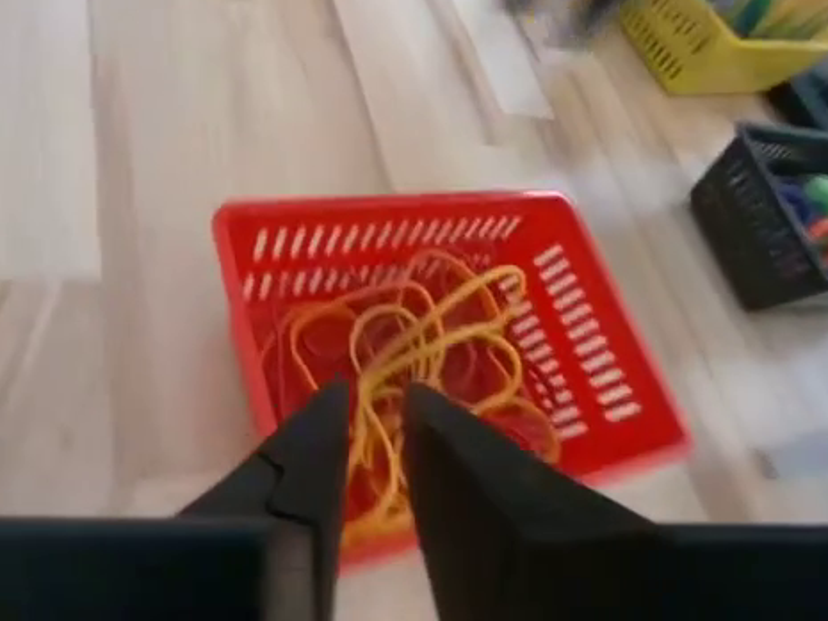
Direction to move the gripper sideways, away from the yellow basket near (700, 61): left.
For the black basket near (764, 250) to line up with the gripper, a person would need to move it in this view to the left.
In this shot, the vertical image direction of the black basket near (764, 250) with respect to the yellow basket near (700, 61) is down.
